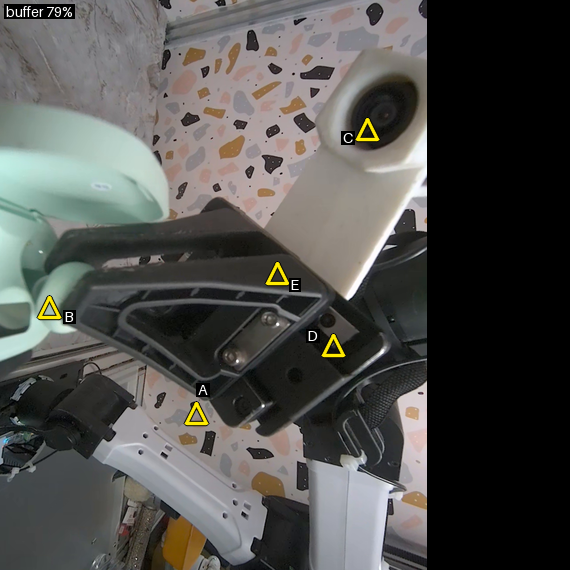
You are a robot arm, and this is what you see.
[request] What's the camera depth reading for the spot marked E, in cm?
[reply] It's about 10.4cm away.
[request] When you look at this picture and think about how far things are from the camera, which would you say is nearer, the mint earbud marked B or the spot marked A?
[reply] The mint earbud marked B sits closer.
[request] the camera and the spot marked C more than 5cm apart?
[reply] yes
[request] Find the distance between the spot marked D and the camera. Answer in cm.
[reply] Maybe 12.3cm.
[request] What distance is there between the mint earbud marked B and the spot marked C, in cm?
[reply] They're about 11.0cm apart.
